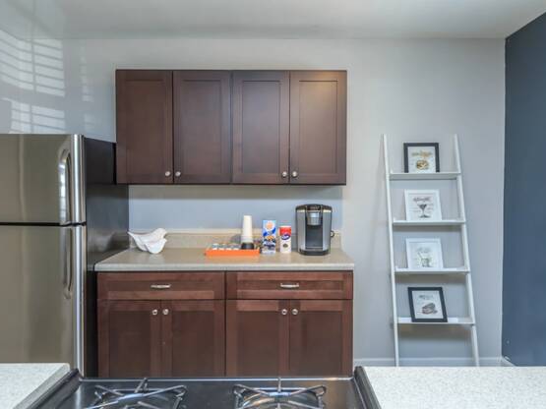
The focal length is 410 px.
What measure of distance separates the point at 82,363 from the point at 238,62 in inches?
85.3

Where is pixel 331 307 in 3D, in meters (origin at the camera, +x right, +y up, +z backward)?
(0.34, -0.60, -2.35)

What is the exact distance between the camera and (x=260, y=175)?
264 centimetres

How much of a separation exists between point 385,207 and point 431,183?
378mm

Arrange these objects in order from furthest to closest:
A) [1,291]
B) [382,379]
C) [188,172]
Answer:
[188,172] > [1,291] > [382,379]

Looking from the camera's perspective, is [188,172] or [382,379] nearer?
[382,379]

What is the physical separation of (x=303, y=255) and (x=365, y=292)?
0.65 meters

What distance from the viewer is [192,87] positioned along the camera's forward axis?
8.55 feet

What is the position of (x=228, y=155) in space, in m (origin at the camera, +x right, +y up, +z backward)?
(-0.28, 0.31, -2.63)

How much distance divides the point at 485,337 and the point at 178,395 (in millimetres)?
2763

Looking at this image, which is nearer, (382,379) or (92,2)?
(382,379)

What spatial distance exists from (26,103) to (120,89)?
2.86 feet

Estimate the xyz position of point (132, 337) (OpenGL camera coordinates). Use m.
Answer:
(-0.81, -0.77, -2.37)

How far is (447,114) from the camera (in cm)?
292

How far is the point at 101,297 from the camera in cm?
236

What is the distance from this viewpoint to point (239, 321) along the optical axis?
2366mm

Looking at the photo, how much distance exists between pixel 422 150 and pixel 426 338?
1372mm

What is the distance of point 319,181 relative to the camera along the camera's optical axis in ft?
8.63

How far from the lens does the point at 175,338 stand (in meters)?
2.37

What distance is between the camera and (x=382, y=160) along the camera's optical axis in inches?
116

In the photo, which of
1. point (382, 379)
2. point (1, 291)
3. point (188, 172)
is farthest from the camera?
point (188, 172)

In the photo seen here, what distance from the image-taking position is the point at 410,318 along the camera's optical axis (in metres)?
2.88

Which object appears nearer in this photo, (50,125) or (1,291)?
(1,291)
